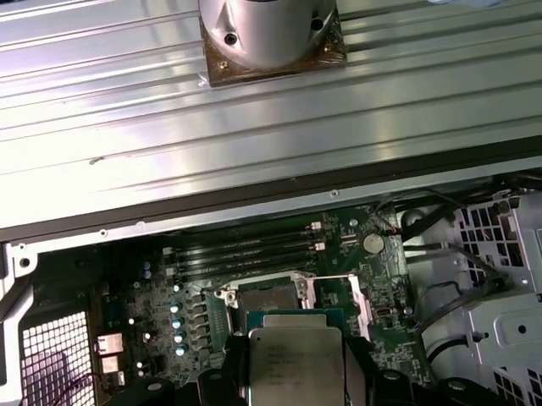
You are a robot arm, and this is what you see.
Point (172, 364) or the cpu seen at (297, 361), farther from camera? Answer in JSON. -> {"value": "point (172, 364)"}
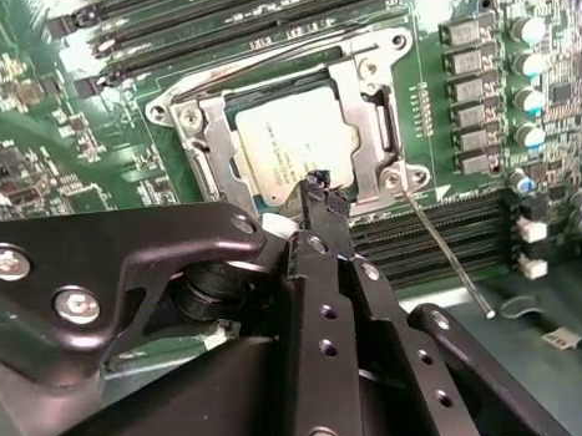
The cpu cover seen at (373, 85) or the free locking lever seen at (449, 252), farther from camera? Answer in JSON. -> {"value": "free locking lever"}
